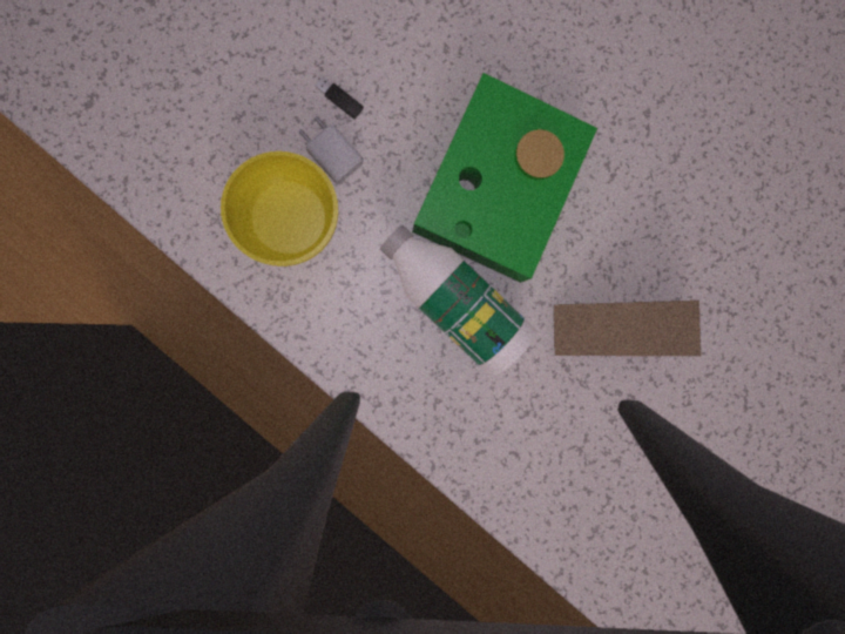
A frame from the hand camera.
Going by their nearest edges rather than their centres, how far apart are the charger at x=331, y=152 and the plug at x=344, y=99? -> 0.018 meters
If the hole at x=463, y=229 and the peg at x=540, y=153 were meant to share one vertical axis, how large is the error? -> 0.094 meters
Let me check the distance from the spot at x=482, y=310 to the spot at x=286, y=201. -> 0.206 meters
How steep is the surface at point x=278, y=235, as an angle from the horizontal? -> 0°
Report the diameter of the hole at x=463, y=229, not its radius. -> 0.016 meters
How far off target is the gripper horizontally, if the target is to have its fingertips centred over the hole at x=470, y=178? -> 0.158 meters
